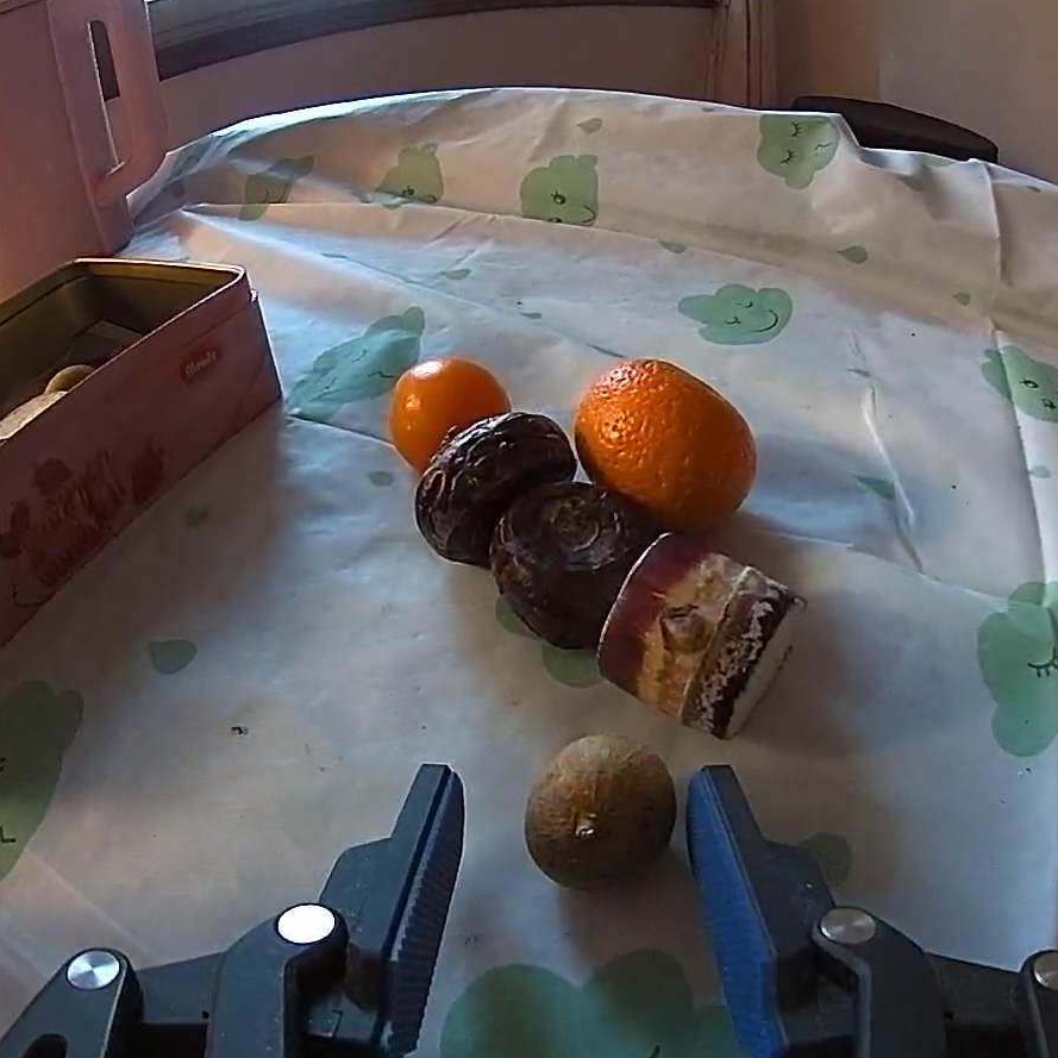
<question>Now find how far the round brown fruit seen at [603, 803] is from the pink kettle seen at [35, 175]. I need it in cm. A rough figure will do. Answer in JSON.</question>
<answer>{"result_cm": 51}</answer>
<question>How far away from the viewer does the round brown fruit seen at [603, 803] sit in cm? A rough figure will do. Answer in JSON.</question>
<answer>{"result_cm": 11}</answer>
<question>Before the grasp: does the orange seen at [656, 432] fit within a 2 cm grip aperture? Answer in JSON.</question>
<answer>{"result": false}</answer>
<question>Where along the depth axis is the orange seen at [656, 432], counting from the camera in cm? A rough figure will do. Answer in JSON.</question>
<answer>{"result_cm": 16}</answer>
